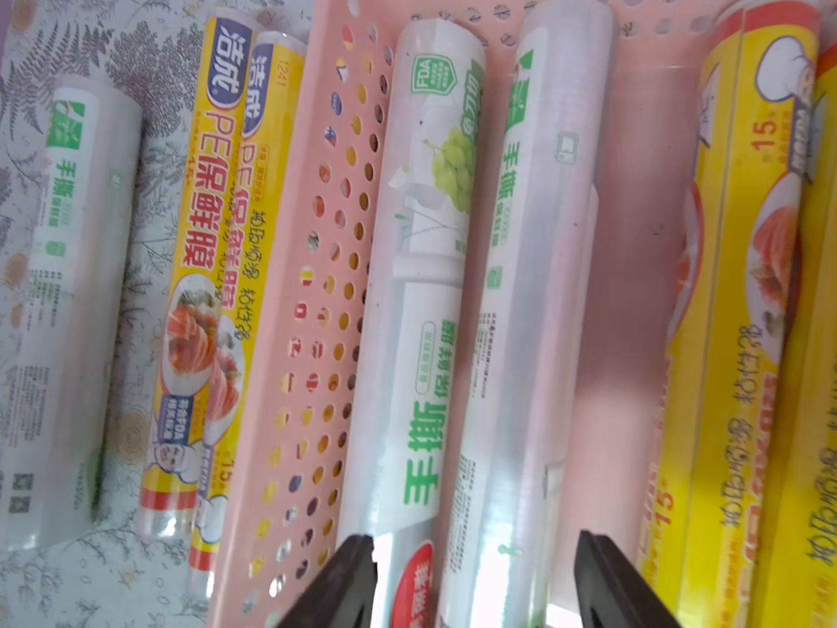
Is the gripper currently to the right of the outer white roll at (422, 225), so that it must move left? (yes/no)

yes

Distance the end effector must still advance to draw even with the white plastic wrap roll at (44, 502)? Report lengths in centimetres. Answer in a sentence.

Counting only the direction the gripper points, the white plastic wrap roll at (44, 502) is ahead of the jaw tips by 12.2 cm.

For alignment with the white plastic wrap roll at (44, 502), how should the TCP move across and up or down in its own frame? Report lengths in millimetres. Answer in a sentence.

The alignment correction needed for the white plastic wrap roll at (44, 502) in the tool frame is 285 mm to the left and 117 mm down.

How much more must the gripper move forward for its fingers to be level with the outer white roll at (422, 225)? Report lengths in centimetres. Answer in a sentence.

The outer white roll at (422, 225) lies ahead of the gripper tips, along the gripper axis, by 12.7 cm.

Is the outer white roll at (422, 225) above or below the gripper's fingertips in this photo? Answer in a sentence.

The outer white roll at (422, 225) appears above the gripper's fingertips in the photo.

